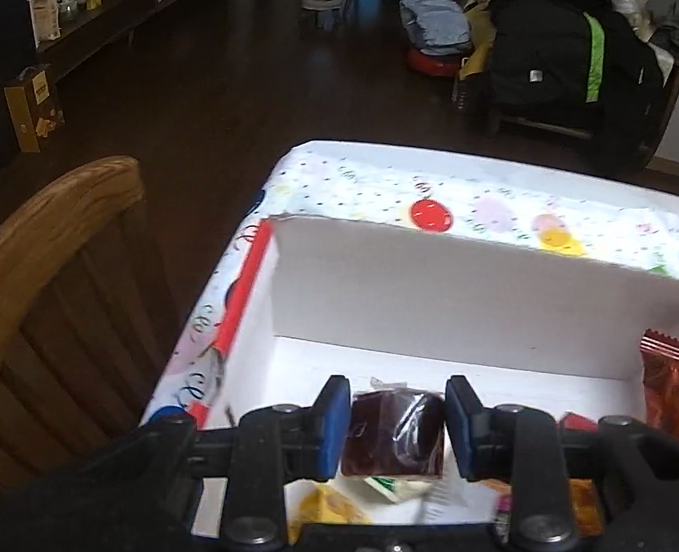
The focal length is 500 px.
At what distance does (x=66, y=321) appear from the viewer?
0.462 metres

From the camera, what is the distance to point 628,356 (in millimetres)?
305

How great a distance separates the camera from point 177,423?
0.095 metres

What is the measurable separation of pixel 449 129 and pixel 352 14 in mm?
1545

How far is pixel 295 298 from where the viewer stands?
315 millimetres

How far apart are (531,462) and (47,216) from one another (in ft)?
1.487

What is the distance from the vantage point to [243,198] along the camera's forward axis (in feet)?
5.252

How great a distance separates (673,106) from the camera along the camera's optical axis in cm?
164.9

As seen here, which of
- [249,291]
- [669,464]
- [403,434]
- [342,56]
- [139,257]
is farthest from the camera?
[342,56]

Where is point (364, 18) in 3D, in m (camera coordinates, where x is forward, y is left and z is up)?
(2.912, -0.123, 1.657)

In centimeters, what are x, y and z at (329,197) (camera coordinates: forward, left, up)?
(45.9, 1.0, 7.3)

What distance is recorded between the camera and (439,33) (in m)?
2.193

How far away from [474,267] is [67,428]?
436mm

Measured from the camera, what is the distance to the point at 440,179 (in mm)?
491

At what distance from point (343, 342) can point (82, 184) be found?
11.88 inches

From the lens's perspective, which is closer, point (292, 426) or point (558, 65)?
point (292, 426)

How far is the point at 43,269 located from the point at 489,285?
1.271 ft

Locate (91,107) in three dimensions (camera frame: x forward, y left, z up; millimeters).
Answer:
(2021, 1172, 763)

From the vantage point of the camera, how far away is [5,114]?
1.613 m

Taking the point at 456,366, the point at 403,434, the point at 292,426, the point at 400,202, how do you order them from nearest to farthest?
1. the point at 292,426
2. the point at 403,434
3. the point at 456,366
4. the point at 400,202

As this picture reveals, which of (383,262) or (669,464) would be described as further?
(383,262)

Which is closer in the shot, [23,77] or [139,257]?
[139,257]

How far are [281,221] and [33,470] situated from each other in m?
0.351
